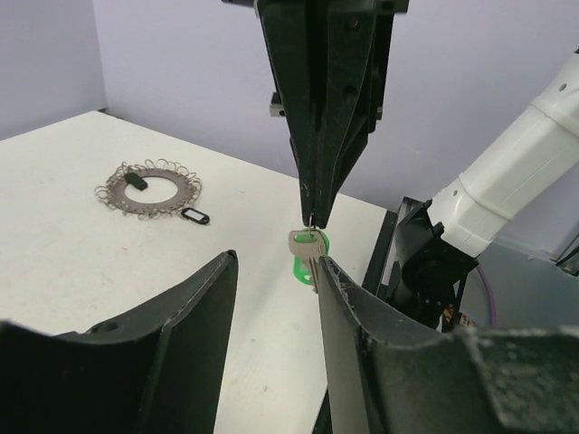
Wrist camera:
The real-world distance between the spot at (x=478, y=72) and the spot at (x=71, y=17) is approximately 76.6 centimeters.
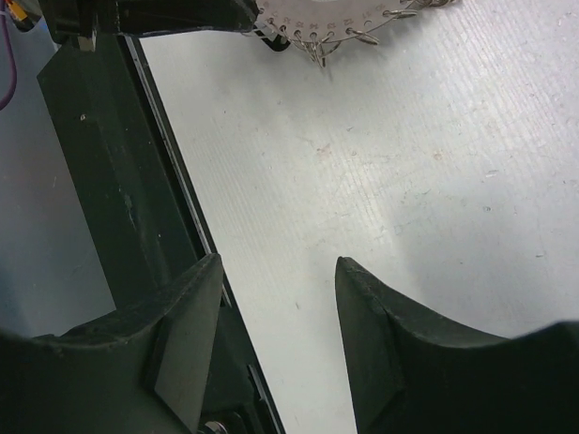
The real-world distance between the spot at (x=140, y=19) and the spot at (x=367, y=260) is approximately 20.3 centimeters.
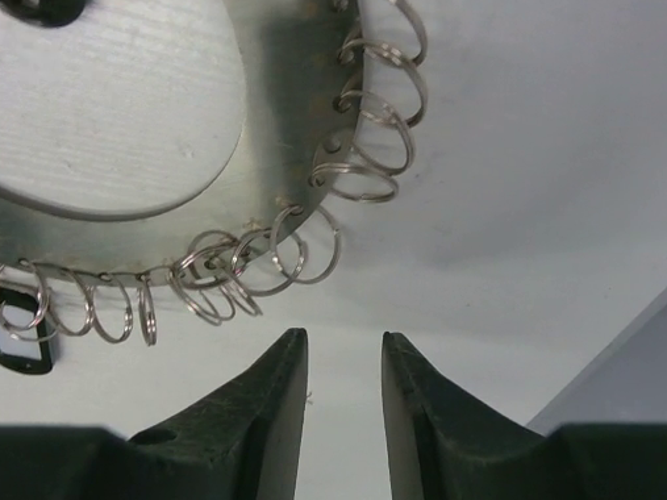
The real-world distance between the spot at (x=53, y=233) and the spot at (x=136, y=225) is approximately 2.5 centimeters.
